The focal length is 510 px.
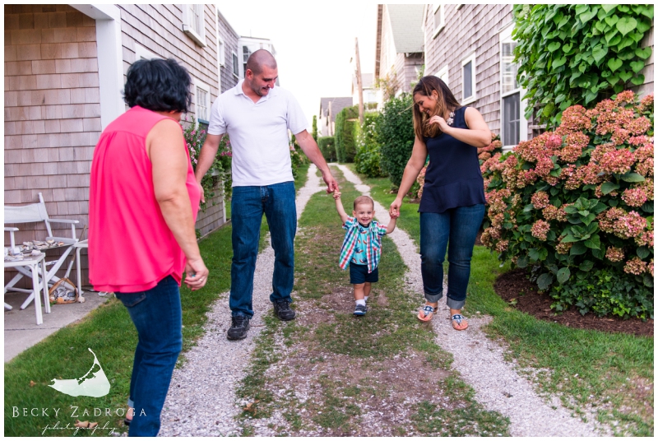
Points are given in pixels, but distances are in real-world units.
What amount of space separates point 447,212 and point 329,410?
1.68 m

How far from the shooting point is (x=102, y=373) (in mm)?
3160

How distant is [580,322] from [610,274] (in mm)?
432

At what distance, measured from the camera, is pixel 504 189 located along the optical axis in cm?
454

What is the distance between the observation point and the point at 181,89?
2.19 m

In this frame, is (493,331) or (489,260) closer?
(493,331)

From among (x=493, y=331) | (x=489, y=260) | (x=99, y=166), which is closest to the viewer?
(x=99, y=166)

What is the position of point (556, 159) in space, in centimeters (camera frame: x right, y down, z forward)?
(177, -48, 398)

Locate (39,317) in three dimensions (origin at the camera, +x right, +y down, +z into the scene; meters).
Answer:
(-2.40, 0.80, 4.24)

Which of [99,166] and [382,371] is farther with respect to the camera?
[382,371]

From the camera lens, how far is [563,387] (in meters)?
2.97

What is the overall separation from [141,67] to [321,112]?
2803 inches

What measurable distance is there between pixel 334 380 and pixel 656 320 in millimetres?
2190

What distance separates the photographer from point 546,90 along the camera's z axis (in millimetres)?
5285

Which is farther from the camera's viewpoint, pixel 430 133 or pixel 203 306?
pixel 203 306

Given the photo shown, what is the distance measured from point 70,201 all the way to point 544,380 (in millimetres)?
4656

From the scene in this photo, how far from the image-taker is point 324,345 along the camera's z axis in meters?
3.71

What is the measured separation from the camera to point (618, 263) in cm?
376

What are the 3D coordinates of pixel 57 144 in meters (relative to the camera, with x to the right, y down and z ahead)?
(-2.74, -0.77, 5.17)

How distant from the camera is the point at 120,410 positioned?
2.76m

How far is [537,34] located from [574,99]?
0.85 metres

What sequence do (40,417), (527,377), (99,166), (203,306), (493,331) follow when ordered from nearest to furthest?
1. (99,166)
2. (40,417)
3. (527,377)
4. (493,331)
5. (203,306)

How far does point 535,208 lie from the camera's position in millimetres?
4074
